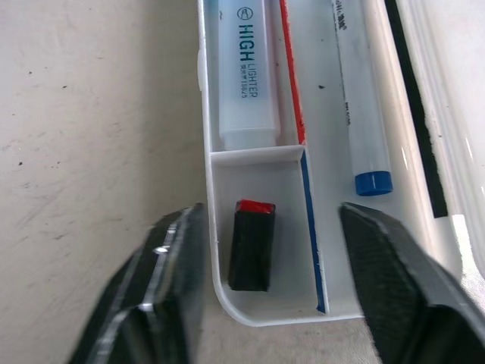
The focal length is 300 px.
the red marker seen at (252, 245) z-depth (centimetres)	11
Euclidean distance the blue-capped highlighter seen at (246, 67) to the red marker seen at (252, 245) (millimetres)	72
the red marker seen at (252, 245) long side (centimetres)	3
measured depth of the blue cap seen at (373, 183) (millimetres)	112
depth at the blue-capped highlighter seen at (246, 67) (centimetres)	12
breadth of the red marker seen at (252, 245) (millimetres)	14
